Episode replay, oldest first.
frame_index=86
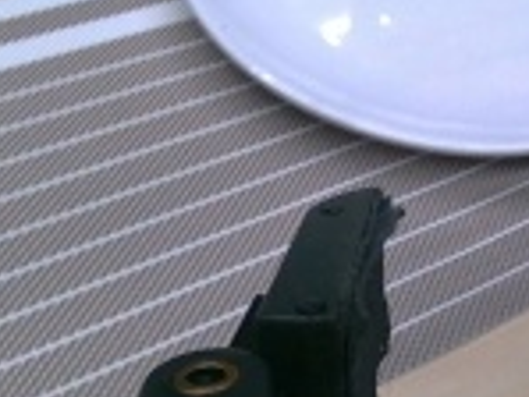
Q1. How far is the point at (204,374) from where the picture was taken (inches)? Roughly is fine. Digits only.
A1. 3

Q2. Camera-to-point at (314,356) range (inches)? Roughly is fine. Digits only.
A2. 3

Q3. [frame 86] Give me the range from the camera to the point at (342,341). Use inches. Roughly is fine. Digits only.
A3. 3

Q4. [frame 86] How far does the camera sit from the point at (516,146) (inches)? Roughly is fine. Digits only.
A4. 9

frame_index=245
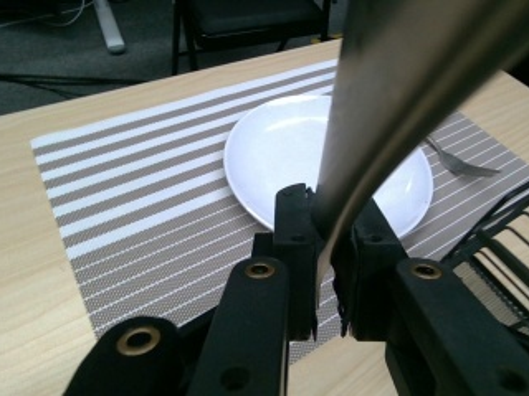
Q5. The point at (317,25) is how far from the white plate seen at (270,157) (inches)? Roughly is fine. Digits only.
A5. 33

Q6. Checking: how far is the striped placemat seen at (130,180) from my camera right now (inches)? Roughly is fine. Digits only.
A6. 13

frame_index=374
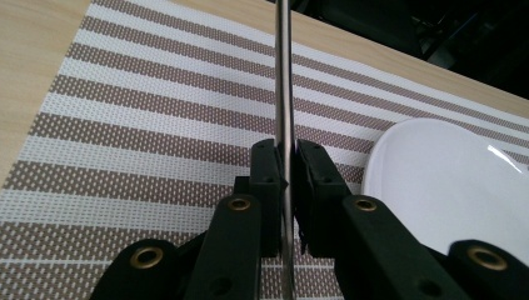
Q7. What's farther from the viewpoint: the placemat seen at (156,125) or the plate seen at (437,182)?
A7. plate

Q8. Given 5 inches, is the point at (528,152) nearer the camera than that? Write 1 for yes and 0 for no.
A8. 0

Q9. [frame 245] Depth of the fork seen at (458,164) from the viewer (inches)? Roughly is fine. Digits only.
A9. 15

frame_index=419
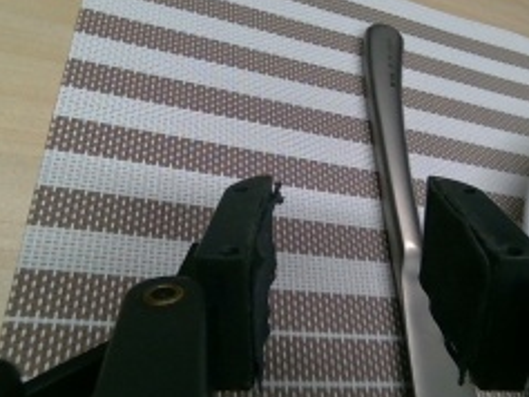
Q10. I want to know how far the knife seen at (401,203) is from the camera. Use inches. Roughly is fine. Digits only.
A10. 6

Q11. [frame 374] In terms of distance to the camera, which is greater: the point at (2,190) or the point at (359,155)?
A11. point at (359,155)

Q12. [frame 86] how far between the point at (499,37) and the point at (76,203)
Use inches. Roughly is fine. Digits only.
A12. 6

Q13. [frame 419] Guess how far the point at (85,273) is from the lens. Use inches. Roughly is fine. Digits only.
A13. 5

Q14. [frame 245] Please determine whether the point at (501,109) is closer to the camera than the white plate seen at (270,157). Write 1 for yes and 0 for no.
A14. 0

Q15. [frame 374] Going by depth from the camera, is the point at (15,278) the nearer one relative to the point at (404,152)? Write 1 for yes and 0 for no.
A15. 1

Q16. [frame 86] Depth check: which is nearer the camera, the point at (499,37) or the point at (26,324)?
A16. point at (26,324)

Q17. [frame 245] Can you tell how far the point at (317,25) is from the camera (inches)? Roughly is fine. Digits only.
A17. 41

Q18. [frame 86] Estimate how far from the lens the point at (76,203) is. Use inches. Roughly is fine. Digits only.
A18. 10

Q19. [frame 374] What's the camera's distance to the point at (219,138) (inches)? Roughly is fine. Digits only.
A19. 5

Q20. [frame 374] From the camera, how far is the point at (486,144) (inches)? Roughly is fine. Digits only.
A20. 8

